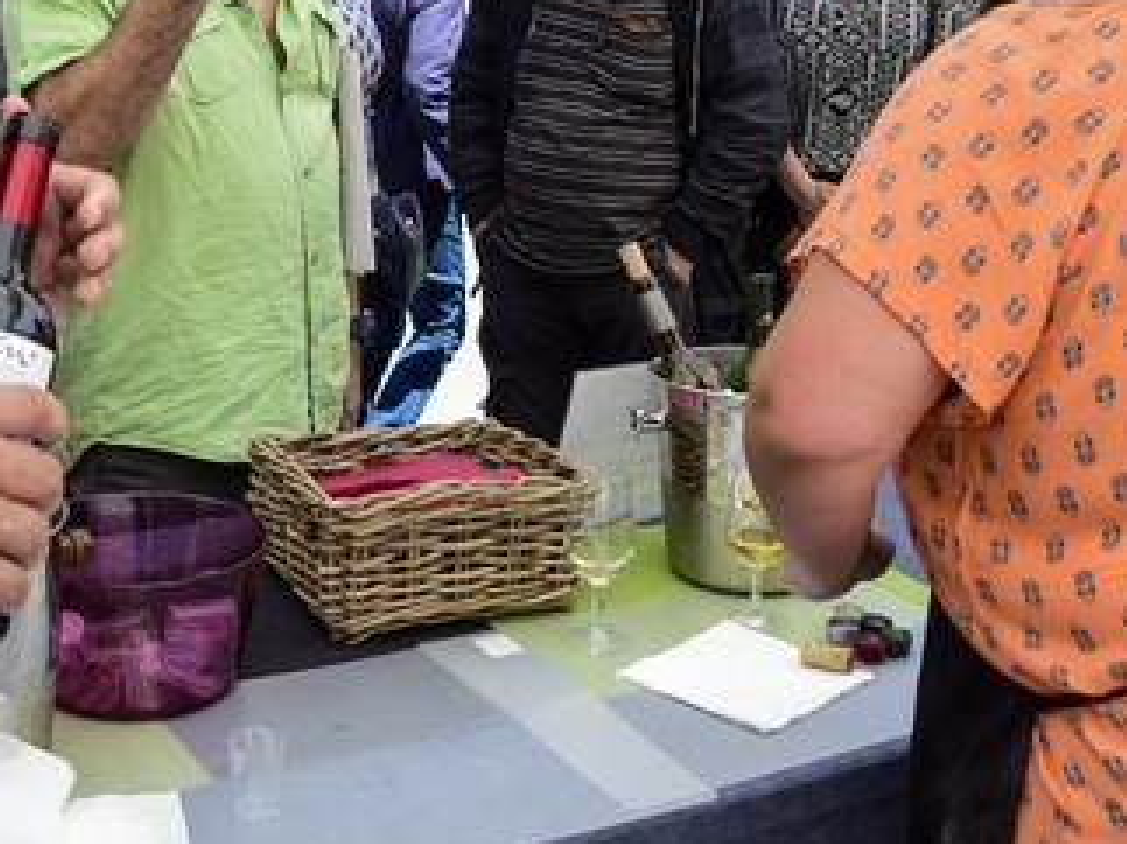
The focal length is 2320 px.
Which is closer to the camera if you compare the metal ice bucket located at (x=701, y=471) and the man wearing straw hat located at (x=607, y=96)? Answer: The metal ice bucket is closer.
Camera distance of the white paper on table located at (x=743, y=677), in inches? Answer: 72.2 inches, roughly.
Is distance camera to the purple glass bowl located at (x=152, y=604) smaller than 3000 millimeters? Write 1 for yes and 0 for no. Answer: 1
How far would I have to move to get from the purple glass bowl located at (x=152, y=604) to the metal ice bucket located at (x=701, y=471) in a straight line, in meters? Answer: It comes to 0.517 meters.
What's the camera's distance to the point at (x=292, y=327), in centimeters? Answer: It's 234.9 centimeters away.
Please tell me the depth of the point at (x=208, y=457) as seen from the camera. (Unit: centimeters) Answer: Maybe 226.3 centimeters.
